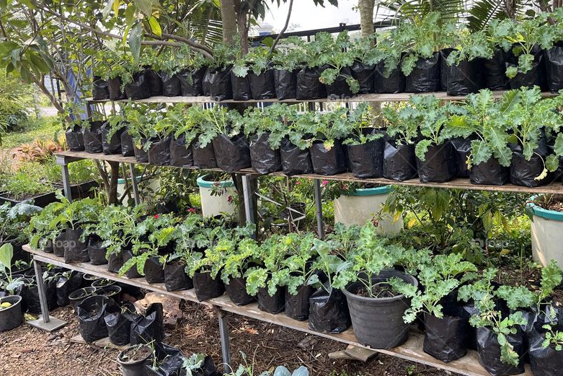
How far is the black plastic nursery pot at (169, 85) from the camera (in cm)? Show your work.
Edge pixels: (167, 73), (167, 96)
Real span ≈ 15.0 cm
Span in the image = 96 − 73 = 23 px
Focal length ≈ 520 px
Depth = focal length × real span ÷ span in the image = 520 × 15.0 ÷ 23 = 339.1 cm
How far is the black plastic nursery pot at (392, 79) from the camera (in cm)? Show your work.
Edge pixels: (381, 61), (381, 93)
Real span ≈ 16.1 cm
Span in the image = 93 − 61 = 32 px
Depth = focal length × real span ÷ span in the image = 520 × 16.1 ÷ 32 = 261.6 cm
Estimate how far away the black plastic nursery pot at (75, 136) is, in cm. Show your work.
Edge pixels: (74, 124), (78, 151)
Real span ≈ 18.7 cm
Span in the image = √((78 − 74)² + (151 − 124)²) = 27 px
Depth = focal length × real span ÷ span in the image = 520 × 18.7 ÷ 27 = 360.1 cm
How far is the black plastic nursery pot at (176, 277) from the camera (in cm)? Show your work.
Edge pixels: (176, 260), (176, 291)
Real span ≈ 16.6 cm
Span in the image = 291 − 260 = 31 px
Depth = focal length × real span ÷ span in the image = 520 × 16.6 ÷ 31 = 278.5 cm
